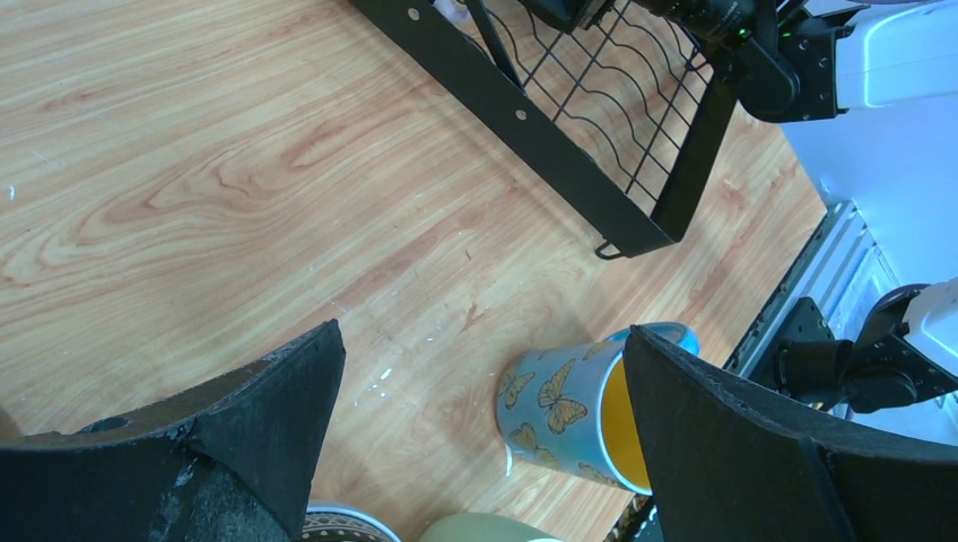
Operator: Operator check: the butterfly-print mug at pixel (564, 405) left or right of TCP?
Robot: right
